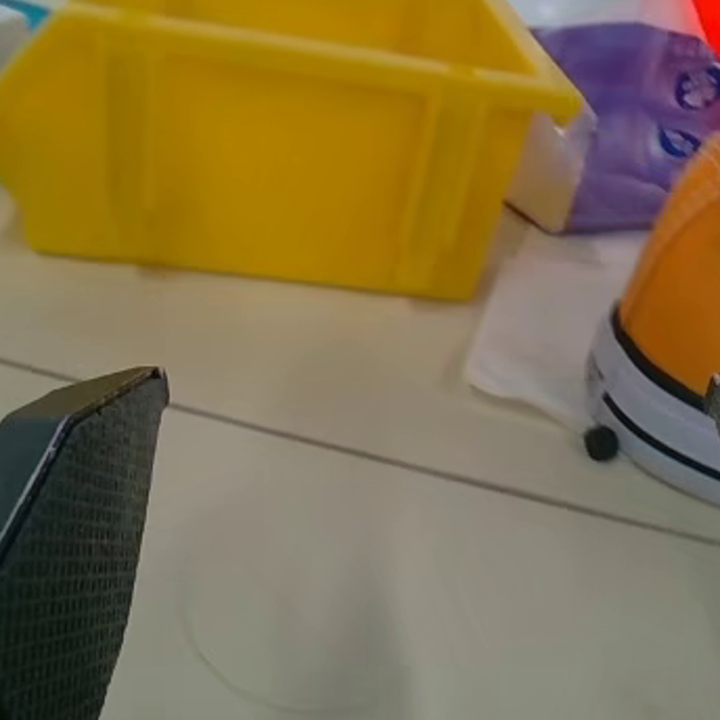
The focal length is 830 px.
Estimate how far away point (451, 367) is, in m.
0.265
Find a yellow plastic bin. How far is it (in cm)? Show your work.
Location: (183, 143)
Edges: (1, 73), (516, 165)
Apparent size = sqrt((516 - 1)^2 + (165 - 73)^2) = 523 px
Actual size ≈ 15.6 cm
Depth = focal length * actual size / apparent size = 830 * 15.6 / 523 = 24.8 cm
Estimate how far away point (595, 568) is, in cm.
20.5
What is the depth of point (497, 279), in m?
0.315
